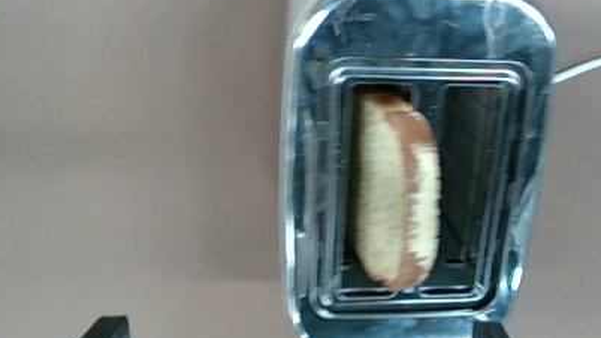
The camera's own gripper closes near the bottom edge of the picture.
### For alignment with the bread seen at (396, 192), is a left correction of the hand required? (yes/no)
No.

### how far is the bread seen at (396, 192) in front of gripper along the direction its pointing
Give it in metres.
0.143 metres.

